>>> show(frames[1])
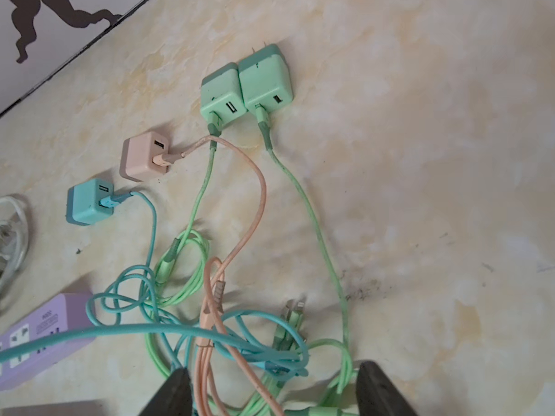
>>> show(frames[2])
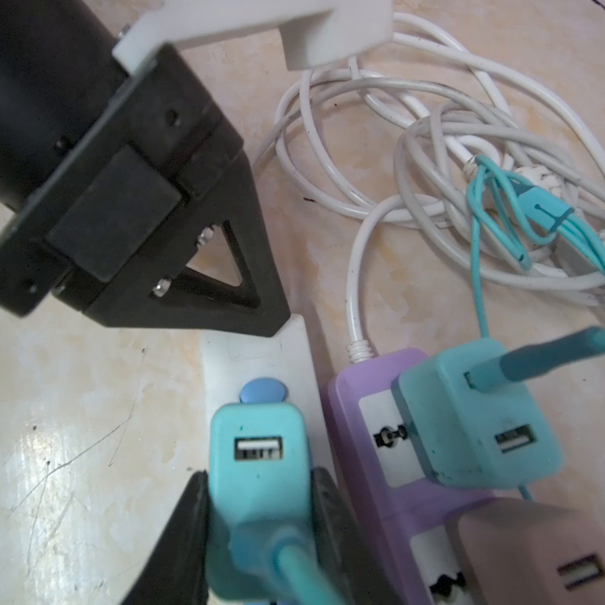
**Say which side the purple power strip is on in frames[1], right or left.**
left

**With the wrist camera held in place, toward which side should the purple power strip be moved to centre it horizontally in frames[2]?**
left

